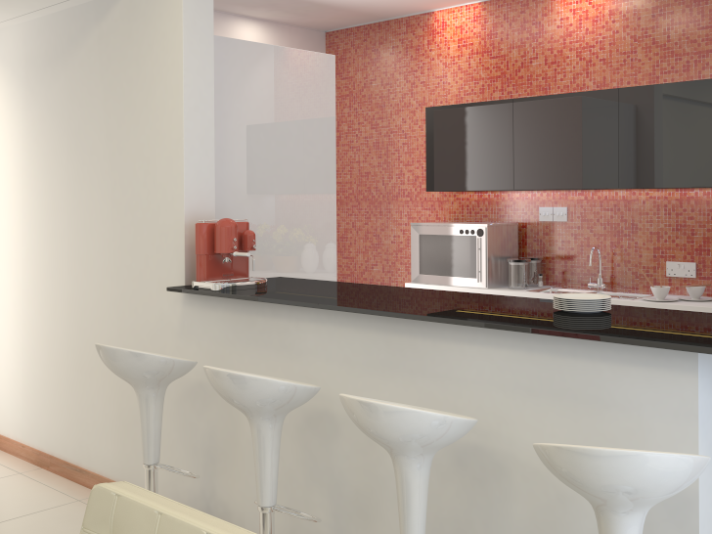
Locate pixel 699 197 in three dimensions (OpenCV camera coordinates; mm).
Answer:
(2245, -457, 5625)

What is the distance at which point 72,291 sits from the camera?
5.08m

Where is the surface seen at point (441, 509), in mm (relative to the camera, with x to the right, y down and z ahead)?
(316, 890, 3270)

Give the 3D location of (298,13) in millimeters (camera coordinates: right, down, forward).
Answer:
(-479, -2120, 7109)

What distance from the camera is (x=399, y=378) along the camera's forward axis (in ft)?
11.1

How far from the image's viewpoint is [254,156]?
189 inches

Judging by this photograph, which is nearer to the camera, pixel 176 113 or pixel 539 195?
pixel 176 113

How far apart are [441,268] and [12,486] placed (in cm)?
324

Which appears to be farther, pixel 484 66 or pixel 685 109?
pixel 484 66

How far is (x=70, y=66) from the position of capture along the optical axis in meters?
4.98

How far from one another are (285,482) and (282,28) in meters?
4.75

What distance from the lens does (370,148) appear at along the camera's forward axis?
299 inches

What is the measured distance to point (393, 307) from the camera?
3.37 m

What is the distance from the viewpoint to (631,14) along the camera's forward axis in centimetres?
585

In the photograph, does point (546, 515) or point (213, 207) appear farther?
point (213, 207)

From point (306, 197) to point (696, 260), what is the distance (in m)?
2.61

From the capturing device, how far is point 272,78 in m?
4.87

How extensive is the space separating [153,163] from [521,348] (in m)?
2.33

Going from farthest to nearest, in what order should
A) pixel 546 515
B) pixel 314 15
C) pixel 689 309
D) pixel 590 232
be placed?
pixel 314 15, pixel 590 232, pixel 689 309, pixel 546 515

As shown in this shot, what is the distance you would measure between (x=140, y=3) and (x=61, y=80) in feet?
2.98

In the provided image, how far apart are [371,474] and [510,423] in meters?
0.72

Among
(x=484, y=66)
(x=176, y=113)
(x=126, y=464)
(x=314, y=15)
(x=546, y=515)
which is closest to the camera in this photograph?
(x=546, y=515)

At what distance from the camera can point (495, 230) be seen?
6.31m
